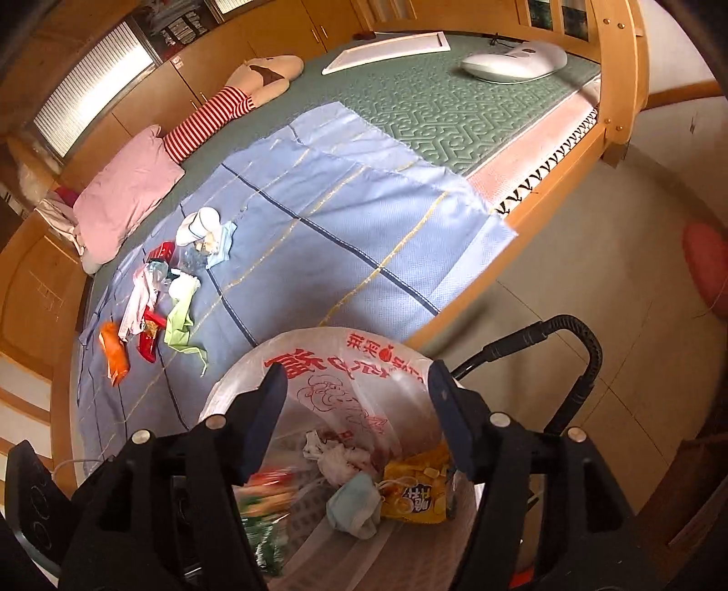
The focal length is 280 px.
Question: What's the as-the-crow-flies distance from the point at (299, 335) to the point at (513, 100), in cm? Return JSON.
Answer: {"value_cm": 59.3}

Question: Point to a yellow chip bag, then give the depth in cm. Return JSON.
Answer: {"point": [413, 496], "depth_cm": 25.7}

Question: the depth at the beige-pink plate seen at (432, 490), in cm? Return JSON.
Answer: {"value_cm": null}

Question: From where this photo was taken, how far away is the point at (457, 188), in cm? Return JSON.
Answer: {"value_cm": 32.4}

